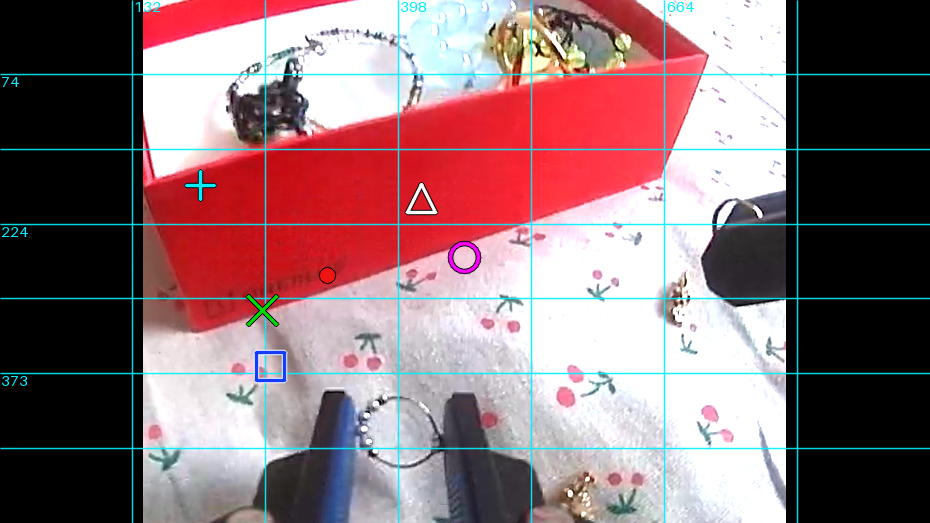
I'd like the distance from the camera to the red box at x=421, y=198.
Approximately 15.7 cm.
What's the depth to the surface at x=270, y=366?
It's 14.7 cm away.
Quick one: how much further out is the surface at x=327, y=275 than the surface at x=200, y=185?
Approximately 4.3 cm.
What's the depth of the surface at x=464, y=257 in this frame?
The surface at x=464, y=257 sits about 17.9 cm away.
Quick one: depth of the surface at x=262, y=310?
About 15.7 cm from the camera.
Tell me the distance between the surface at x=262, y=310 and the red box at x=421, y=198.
That's roughly 5.4 cm.
